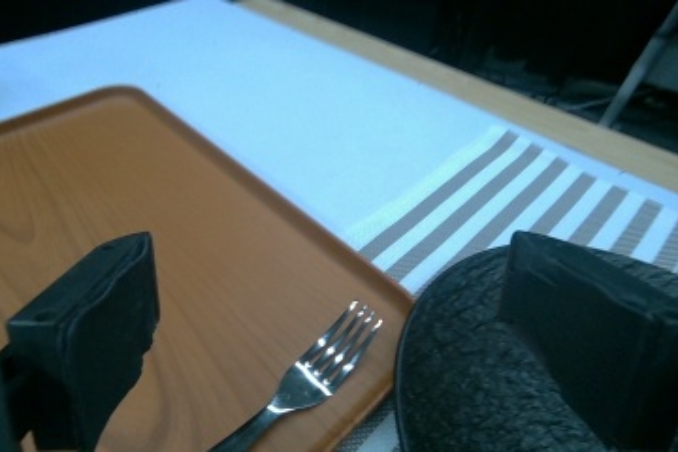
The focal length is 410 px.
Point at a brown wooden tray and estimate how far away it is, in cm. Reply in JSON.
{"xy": [91, 172], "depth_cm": 32.8}
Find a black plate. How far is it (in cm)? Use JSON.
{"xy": [479, 400], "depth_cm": 19.0}
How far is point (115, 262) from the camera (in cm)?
7.6
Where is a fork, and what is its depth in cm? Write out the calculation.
Location: (321, 370)
Edge pixels: (285, 375), (315, 403)
Span in pixels = √((315 - 285)² + (403 - 375)²) = 41 px
Real span ≈ 2.0 cm
Depth = focal length · real span / span in pixels = 410 · 2.0 / 41 = 20.0 cm
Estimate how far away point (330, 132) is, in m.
0.369
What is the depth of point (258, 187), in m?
0.302
